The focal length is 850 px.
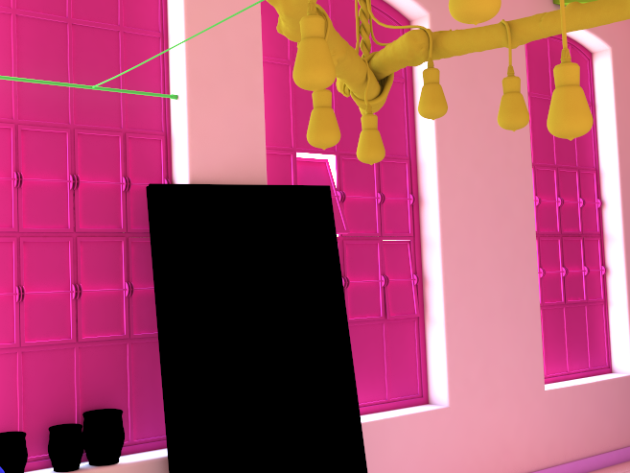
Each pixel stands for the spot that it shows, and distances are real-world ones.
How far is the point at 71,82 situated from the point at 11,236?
92cm

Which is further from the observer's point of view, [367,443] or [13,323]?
[367,443]

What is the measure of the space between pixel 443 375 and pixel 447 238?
974mm

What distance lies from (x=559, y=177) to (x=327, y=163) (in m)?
2.52

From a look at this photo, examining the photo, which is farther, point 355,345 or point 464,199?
point 464,199

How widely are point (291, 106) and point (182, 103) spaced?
3.07 feet

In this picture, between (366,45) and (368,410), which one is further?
(368,410)

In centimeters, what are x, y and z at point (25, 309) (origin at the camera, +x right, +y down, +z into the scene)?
(-151, 38, 441)

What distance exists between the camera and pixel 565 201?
7409 mm

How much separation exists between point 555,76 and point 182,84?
3223mm

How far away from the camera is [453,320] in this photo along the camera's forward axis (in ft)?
20.1

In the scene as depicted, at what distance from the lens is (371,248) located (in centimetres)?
596

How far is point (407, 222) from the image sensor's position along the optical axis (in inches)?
244

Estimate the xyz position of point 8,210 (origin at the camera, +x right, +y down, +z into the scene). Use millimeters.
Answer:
(-1598, -135, 4380)

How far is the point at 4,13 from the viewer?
444 cm

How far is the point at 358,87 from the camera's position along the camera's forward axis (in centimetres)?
304

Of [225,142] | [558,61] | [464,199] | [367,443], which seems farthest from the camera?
[558,61]

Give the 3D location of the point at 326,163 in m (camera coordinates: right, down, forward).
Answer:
(0.08, -0.50, 5.86)

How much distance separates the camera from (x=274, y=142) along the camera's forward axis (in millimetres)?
5495

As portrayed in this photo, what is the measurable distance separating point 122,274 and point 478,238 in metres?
2.80

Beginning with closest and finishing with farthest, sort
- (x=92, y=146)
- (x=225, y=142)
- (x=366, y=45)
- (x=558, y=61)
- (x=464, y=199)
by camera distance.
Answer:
1. (x=366, y=45)
2. (x=92, y=146)
3. (x=225, y=142)
4. (x=464, y=199)
5. (x=558, y=61)

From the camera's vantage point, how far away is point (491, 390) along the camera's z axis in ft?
20.7

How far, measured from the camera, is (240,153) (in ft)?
16.6
